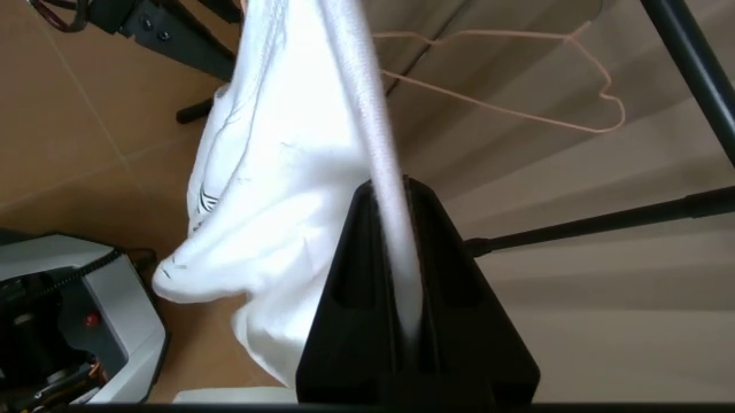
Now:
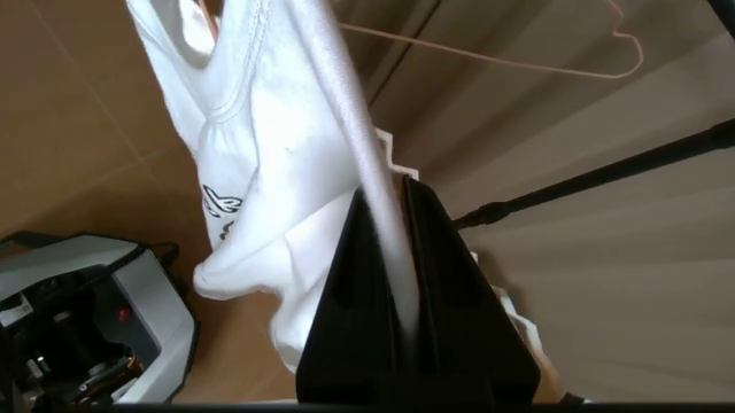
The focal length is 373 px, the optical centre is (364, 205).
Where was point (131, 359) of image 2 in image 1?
[93, 367]
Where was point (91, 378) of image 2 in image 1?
[48, 385]
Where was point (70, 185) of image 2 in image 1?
[45, 181]
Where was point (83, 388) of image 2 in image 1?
[37, 396]
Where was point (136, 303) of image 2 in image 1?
[105, 309]
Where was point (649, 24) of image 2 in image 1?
[628, 84]
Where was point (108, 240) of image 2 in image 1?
[82, 241]
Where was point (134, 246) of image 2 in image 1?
[110, 249]
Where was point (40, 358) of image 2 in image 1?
out of view
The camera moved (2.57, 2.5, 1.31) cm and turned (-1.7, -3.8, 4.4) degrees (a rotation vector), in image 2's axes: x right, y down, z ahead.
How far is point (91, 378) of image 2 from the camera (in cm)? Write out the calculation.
Same point in image 1: (48, 385)
Lens distortion: too large to triangulate
Estimated depth ≈ 85.9 cm
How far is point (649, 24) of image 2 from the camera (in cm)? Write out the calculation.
Same point in image 1: (628, 84)
Lens distortion: small
Corrected for the turn = (628, 84) rotated by (1.7, 3.8, -4.4) degrees = (659, 43)
Disparity in y = 43 − 24 = 19 px
Pixels from centre = 43 − 205 = -162 px
Depth = (focal length × move down − pixels from centre × move ahead) / disparity = (373 × 2.5 − (-162) × 1.31) / 19 = (932.5 − (-212.22)) / 19 = 1144.72 / 19 = 60.2 cm
